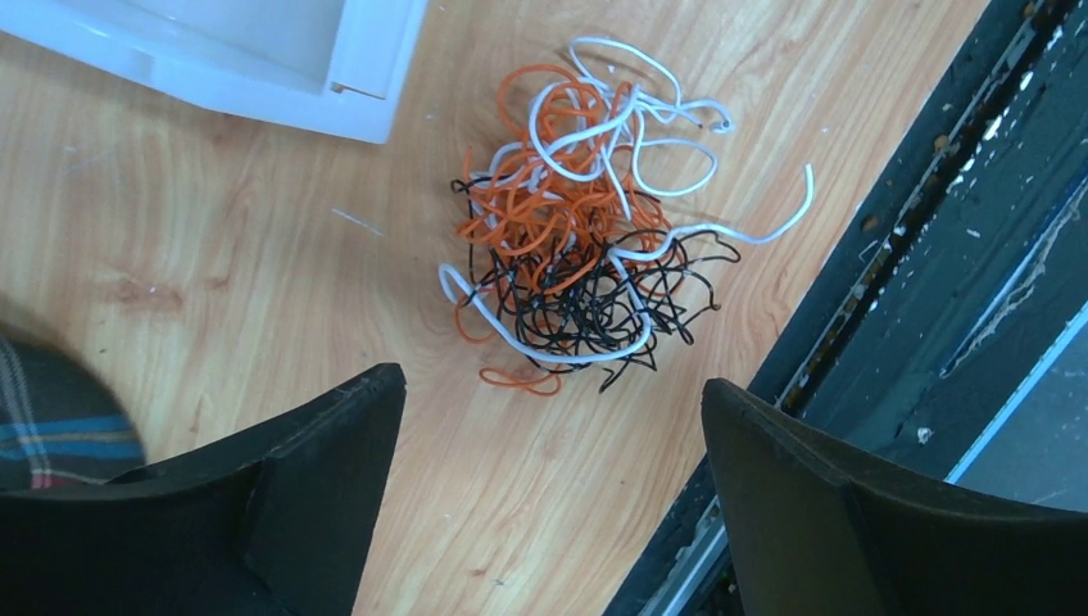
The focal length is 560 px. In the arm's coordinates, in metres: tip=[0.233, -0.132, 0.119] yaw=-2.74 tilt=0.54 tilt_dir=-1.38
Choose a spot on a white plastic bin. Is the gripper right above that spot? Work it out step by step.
White plastic bin: at (297, 63)
Spot straight below the gripper: (532, 304)
Offset right in the picture ~ -0.086 m
Offset up in the picture ~ 0.086 m
Picture right, in the arm's axes = (cos(yaw), sin(yaw)) = (cos(-2.74), sin(-2.74)) = (-0.920, -0.391)
Picture up, in the arm's axes = (-sin(yaw), cos(yaw)) = (0.391, -0.920)
Move = offset right * picture right + offset up * picture up = -0.086 * (-0.920, -0.391) + 0.086 * (0.391, -0.920) = (0.113, -0.045) m
New position = tip + move = (0.233, -0.132) + (0.113, -0.045) = (0.346, -0.177) m
Distance to move = sqrt(0.113**2 + (-0.045)**2) = 0.122 m
Lined up (within 0.02 m)? 0.122 >= 0.02, so no
